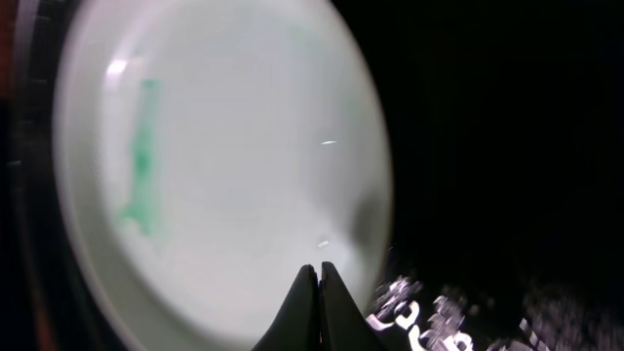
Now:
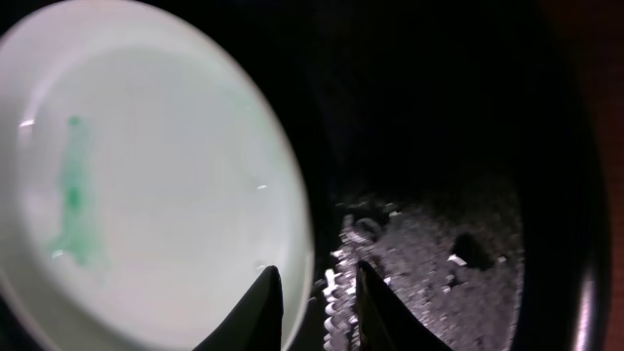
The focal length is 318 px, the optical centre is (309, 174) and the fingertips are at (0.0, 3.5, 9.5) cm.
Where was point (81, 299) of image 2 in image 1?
[143, 270]
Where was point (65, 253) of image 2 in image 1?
[131, 221]
